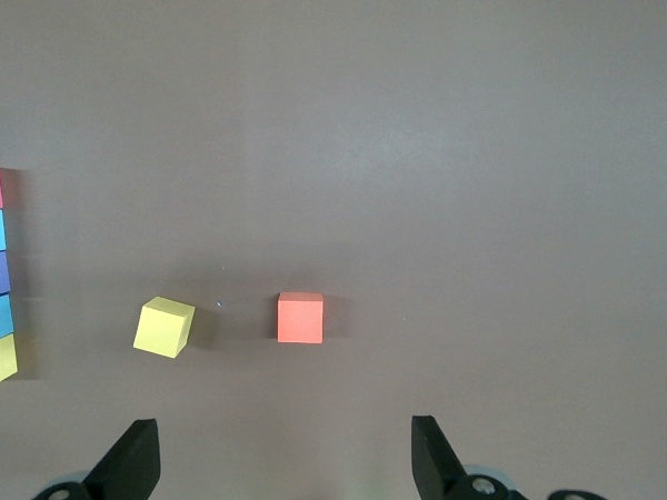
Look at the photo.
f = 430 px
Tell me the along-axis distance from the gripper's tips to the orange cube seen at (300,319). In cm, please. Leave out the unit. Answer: 42.9
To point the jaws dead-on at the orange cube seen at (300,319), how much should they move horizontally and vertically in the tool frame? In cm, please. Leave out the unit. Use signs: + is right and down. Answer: (-0.3, 6.1)
